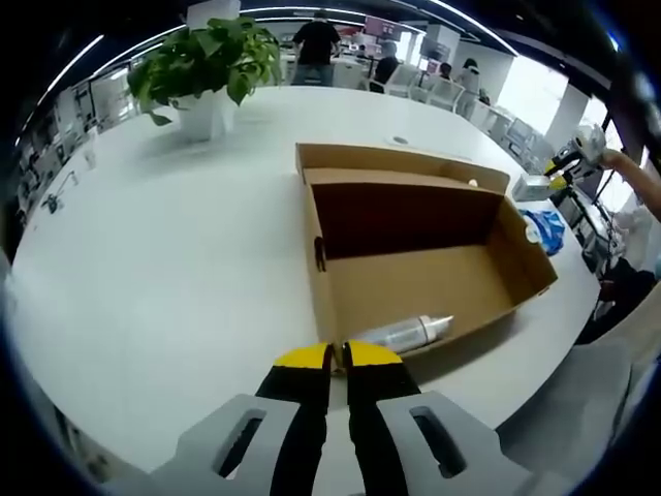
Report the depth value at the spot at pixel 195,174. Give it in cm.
32 centimetres
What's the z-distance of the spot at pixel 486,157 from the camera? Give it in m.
0.59 metres
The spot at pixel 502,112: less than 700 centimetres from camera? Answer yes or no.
yes
